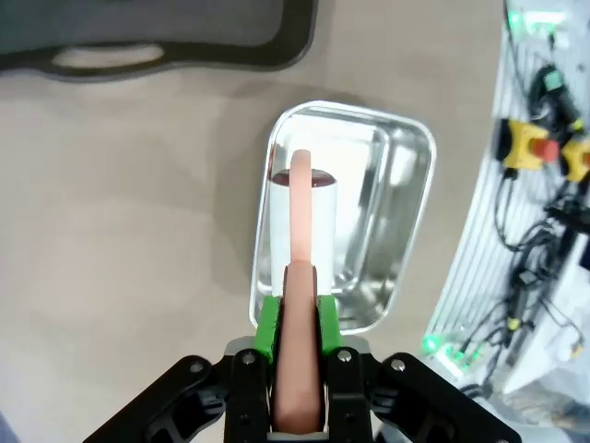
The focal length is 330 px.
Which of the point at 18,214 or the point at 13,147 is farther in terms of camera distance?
the point at 18,214

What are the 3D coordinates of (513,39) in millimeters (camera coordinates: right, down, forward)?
(376, -322, 423)

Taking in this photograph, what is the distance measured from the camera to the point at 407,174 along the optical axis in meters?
0.263

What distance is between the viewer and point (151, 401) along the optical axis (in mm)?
85

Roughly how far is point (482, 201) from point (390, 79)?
0.381 meters

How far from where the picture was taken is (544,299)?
2.262ft

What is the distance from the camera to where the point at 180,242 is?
0.267m

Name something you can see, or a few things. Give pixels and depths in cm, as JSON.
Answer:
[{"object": "pink handle", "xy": [300, 231], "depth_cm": 17.0}]

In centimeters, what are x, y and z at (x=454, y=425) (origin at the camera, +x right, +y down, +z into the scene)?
(4.5, 5.6, 7.5)

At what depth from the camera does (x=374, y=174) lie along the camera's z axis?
11.32 inches

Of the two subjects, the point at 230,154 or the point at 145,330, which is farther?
the point at 145,330

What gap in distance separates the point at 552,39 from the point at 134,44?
2.092ft

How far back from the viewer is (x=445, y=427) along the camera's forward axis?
0.258 feet

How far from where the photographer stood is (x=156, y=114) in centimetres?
22.3

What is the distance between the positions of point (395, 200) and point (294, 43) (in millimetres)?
152

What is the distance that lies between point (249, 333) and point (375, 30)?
0.990 feet

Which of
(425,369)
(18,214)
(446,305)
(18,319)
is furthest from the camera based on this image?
(446,305)

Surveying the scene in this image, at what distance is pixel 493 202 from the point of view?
0.540m
